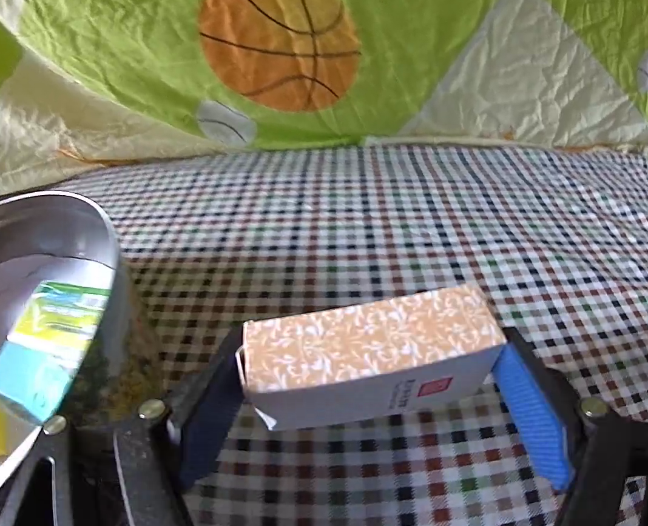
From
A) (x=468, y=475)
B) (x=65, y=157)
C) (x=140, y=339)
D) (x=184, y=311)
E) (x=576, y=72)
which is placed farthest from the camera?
(x=65, y=157)

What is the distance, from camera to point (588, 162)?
35.5 cm

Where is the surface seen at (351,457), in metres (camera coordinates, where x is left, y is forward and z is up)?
(-0.009, 0.145, -0.085)

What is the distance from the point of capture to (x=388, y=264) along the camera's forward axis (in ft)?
0.80

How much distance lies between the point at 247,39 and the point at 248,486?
34.2 cm

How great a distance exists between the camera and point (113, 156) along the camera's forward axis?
0.38 metres

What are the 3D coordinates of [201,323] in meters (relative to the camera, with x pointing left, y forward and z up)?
(0.073, 0.210, -0.036)

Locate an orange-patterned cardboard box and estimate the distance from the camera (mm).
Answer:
(372, 355), 99 mm

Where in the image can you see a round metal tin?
(108, 246)

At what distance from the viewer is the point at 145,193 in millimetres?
339

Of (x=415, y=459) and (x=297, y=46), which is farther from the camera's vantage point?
(x=297, y=46)

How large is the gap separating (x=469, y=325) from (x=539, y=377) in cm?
2.8

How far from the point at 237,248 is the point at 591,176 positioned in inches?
15.04

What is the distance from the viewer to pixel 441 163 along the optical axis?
0.37 meters

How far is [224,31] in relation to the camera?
0.29 metres

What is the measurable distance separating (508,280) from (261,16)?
1.001 ft

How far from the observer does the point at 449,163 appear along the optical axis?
0.37 meters

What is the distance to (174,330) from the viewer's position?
0.21 meters

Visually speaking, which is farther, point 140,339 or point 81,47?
point 81,47
